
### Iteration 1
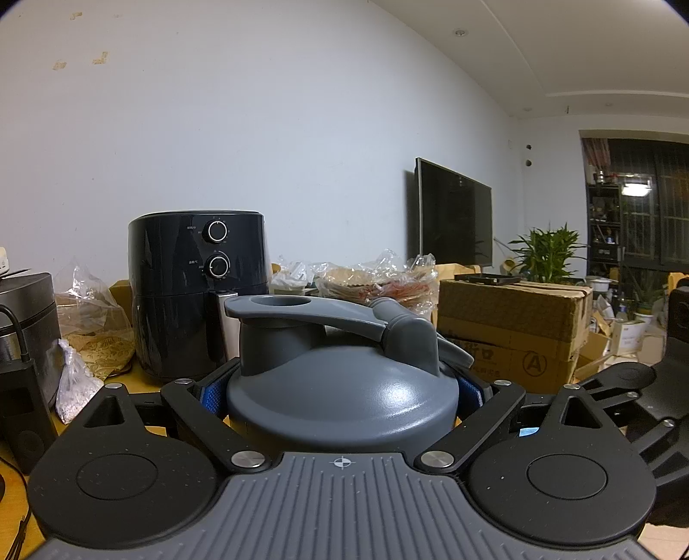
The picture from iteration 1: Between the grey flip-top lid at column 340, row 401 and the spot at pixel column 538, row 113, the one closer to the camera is the grey flip-top lid at column 340, row 401.

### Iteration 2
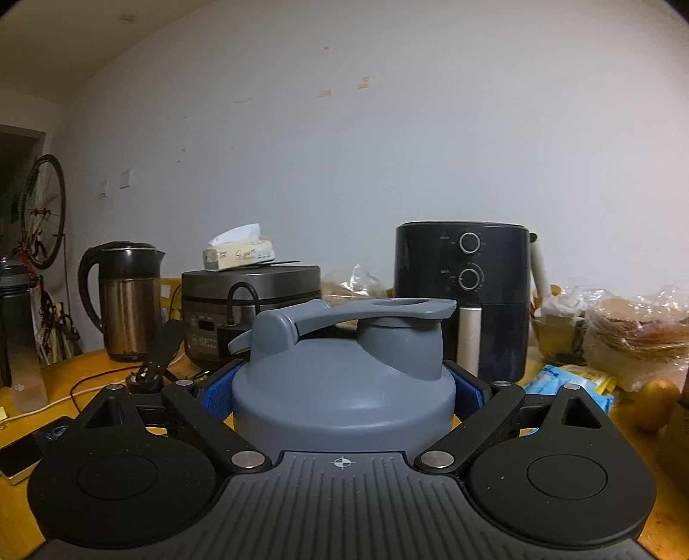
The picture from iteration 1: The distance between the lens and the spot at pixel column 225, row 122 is 0.870 m.

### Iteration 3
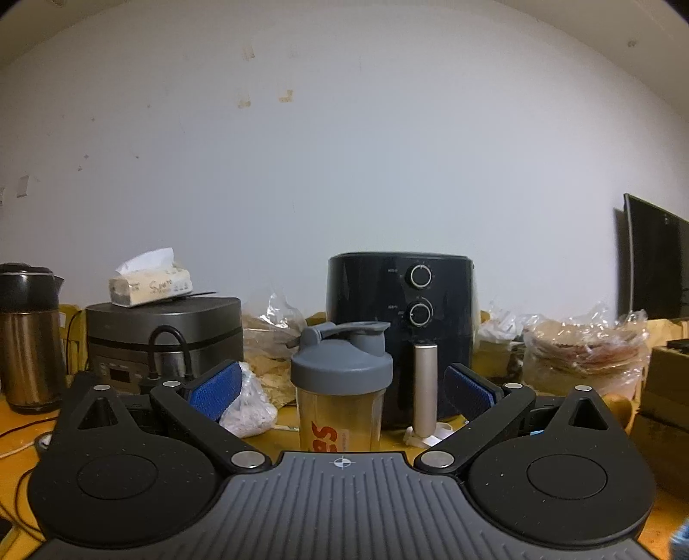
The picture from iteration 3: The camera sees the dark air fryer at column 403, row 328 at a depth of 0.463 m.
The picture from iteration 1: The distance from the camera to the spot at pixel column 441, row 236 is 1.596 m.
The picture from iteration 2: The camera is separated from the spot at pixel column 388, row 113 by 0.904 m.
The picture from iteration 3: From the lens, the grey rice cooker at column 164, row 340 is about 0.345 m away.
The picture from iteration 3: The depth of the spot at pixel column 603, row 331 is 0.390 m.
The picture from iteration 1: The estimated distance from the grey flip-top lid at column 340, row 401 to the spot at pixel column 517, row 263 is 2.627 m.
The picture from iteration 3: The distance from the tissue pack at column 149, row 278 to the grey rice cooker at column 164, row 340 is 0.128 m.
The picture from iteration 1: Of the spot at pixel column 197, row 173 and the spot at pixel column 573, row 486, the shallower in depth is the spot at pixel column 573, row 486.
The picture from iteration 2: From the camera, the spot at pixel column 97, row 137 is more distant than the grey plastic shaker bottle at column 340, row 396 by 1.243 m.
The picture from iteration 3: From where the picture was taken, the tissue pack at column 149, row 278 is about 0.416 m away.
